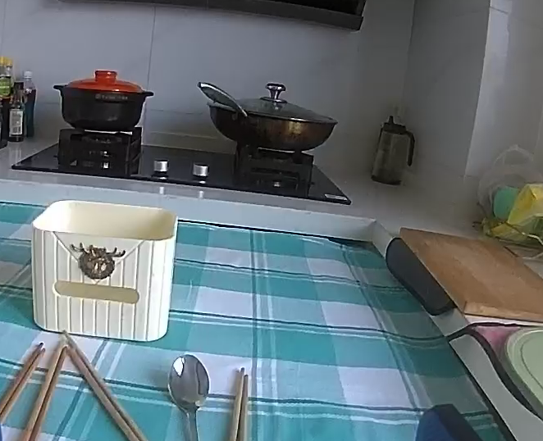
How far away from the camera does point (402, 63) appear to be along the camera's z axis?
151.3 cm

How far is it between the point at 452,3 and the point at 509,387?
1.073m

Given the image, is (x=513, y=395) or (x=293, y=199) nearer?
(x=513, y=395)

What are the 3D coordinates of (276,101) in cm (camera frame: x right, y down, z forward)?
(1.5, -29.7, 123.6)

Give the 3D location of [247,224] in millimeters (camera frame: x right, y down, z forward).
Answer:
(-48, 7, 995)

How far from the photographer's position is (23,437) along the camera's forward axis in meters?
0.363

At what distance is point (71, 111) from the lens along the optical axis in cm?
114.7

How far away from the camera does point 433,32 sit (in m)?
1.324

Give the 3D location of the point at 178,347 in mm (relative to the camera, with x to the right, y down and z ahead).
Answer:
(-105, 146, 558)

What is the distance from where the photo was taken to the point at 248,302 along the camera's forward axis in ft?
2.310

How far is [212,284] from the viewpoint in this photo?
29.34 inches

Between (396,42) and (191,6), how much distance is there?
63.9 centimetres

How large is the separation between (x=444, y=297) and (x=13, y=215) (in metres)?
0.770

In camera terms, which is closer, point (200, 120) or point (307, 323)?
point (307, 323)

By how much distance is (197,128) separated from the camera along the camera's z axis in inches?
59.62

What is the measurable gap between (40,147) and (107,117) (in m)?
0.263

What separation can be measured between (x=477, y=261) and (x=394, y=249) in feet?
0.505

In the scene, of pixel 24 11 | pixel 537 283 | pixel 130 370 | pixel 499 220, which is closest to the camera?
pixel 130 370

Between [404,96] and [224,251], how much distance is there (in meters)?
0.926

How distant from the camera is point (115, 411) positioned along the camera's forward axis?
0.423 m

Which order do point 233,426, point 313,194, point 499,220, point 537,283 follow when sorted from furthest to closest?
point 313,194 > point 499,220 > point 537,283 > point 233,426

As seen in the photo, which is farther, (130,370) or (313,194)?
(313,194)

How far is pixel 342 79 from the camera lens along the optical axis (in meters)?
1.513
